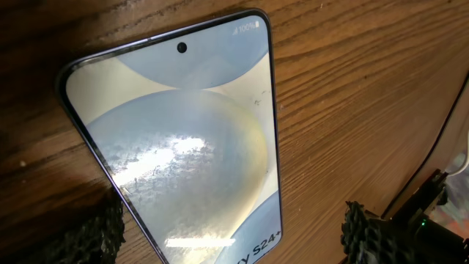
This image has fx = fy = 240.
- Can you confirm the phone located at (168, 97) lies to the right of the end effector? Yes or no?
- No
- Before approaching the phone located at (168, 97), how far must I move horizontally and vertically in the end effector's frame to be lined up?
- Move the gripper 0.022 metres to the left and 0.046 metres up.
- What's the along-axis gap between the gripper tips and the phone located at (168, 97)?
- That'd be 0.010 metres.
